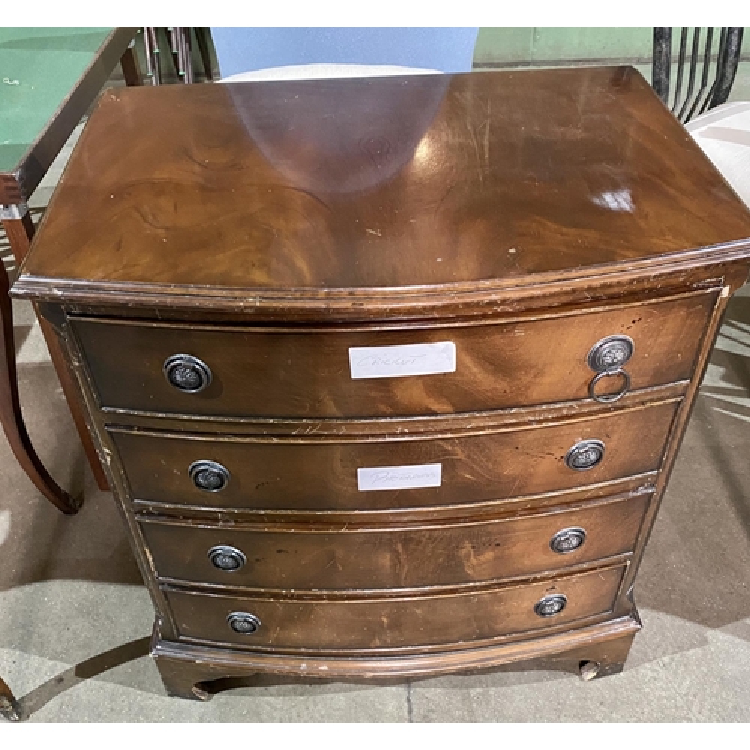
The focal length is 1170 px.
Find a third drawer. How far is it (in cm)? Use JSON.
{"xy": [393, 551], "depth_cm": 121.9}
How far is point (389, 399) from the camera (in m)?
1.06
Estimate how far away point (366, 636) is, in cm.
132.8
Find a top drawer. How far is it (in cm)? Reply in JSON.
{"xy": [372, 353], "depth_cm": 102.0}
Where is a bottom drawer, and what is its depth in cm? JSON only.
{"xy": [393, 614], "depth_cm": 129.9}
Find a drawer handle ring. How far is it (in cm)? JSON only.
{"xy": [186, 372], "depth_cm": 103.9}
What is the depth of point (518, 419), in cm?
109.0
